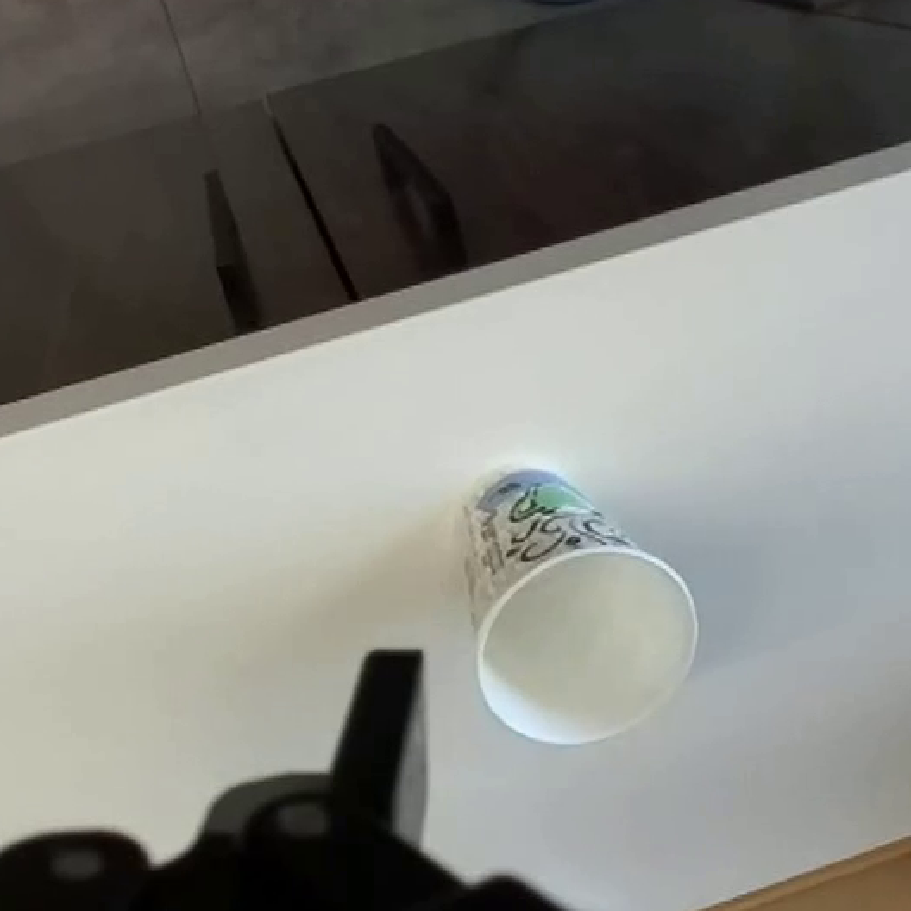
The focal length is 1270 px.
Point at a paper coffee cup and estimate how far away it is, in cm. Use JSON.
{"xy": [585, 611], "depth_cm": 49.5}
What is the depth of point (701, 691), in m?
0.651
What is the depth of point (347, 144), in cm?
85.7
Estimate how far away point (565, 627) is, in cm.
49.8
